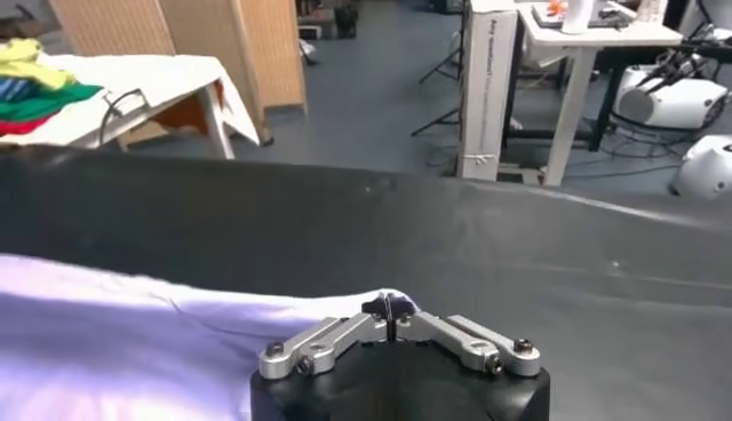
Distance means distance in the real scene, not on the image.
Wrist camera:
distance from the point at (413, 221) to the point at (276, 151) is roughly 6.8 feet
Of the point at (482, 16) and the point at (383, 46), the one in front from the camera's view is the point at (482, 16).
When the point at (478, 220) and the point at (276, 68) are compared by distance to the camera, the closer is the point at (478, 220).
Seen from the camera, of the point at (317, 156) and the point at (413, 221) the further one is the point at (317, 156).
The point at (276, 151) lies at roughly 7.7 feet from the camera.
The 3D distance between the point at (276, 68) and the point at (383, 46) comes to 6.9 feet.
Measured in 3D, the distance from the point at (478, 220) to the point at (317, 156) is 6.3 feet.
